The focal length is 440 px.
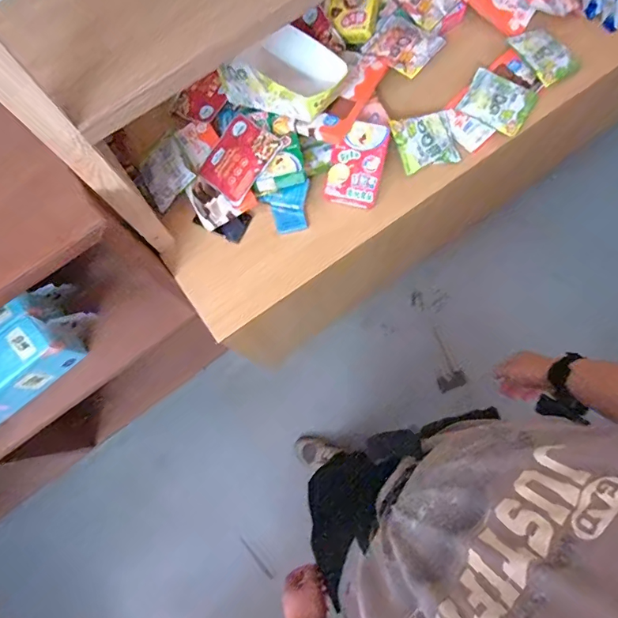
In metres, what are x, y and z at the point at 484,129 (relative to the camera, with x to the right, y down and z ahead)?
(0.322, -0.331, 0.811)

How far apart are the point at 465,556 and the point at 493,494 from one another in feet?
0.164

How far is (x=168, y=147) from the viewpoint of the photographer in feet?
2.543

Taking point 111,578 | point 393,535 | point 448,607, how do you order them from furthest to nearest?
point 111,578, point 393,535, point 448,607

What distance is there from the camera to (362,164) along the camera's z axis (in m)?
0.765

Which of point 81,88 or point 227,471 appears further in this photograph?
point 227,471

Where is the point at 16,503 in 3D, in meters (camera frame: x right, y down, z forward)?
(-0.858, 0.571, 1.291)

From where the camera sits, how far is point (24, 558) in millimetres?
1282

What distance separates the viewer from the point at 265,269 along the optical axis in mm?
846

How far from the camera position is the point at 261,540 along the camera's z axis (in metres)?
1.639

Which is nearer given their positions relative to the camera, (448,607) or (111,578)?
(448,607)

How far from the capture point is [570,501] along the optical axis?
0.892ft

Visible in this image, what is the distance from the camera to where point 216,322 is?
782mm

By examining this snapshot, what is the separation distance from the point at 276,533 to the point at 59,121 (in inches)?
64.70

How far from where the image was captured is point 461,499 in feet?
1.134

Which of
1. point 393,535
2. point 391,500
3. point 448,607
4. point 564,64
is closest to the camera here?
point 448,607

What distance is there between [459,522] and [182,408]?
4.714ft

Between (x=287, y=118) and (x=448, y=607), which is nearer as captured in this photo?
(x=448, y=607)

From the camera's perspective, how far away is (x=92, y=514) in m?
1.438

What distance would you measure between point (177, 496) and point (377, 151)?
137.4 cm

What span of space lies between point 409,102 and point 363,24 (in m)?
0.168

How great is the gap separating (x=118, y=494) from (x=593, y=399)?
1466 mm

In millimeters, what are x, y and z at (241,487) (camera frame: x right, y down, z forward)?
(-250, 660, 1632)
